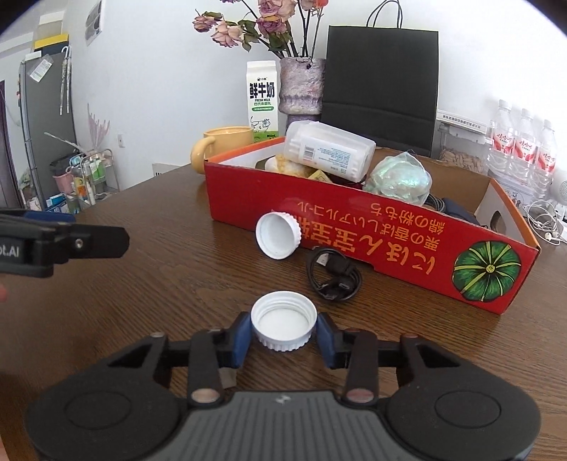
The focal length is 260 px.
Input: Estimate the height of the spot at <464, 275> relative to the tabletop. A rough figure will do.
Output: 3 cm.
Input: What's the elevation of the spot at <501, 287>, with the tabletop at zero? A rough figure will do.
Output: 3 cm.
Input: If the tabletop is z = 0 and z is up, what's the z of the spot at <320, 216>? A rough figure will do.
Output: 4 cm.
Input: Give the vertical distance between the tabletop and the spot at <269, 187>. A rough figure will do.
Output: 6 cm.
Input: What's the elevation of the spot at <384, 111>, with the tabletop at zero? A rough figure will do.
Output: 12 cm.
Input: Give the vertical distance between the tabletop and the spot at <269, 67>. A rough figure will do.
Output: 21 cm.
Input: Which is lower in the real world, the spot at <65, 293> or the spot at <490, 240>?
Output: The spot at <65, 293>.
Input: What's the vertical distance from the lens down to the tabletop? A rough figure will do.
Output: 14 cm.
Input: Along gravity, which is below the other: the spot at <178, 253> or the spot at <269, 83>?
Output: The spot at <178, 253>.
